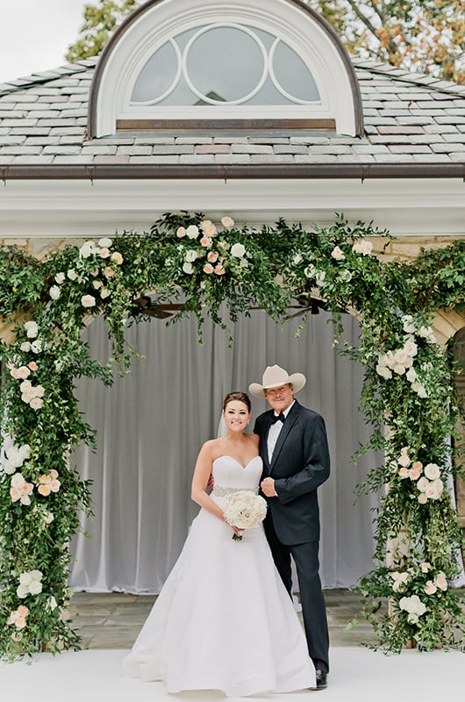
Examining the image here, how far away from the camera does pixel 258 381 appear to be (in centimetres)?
818

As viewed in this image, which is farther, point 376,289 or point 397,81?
point 397,81

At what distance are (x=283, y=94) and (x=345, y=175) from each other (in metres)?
1.56

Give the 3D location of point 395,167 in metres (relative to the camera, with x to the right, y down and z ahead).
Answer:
(1.16, -1.31, 5.31)

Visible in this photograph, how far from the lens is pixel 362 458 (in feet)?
27.0

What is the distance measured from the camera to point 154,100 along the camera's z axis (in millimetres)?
6398

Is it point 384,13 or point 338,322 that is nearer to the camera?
point 338,322

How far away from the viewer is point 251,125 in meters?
6.35

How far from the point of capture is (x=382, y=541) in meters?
5.30

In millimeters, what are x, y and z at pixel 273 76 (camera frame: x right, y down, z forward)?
(354, -2380, 6473)

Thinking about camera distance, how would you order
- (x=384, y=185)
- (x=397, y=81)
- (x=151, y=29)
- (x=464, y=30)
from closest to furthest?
(x=384, y=185) → (x=151, y=29) → (x=397, y=81) → (x=464, y=30)

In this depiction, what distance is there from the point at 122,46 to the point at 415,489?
432 centimetres

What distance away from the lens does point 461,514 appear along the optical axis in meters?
8.59

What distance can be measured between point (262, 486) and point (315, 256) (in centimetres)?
172

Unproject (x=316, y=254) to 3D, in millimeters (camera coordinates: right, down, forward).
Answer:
(614, -704, 5461)

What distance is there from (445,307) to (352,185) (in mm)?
1181

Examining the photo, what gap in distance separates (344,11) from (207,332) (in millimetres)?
10756

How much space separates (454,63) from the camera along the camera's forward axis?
582 inches

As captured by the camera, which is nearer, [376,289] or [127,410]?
[376,289]

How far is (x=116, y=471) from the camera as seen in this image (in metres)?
8.02

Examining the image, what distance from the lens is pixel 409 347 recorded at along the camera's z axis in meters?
5.38

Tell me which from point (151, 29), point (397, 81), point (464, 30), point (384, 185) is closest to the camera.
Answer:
point (384, 185)

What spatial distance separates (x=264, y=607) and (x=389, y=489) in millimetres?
1425
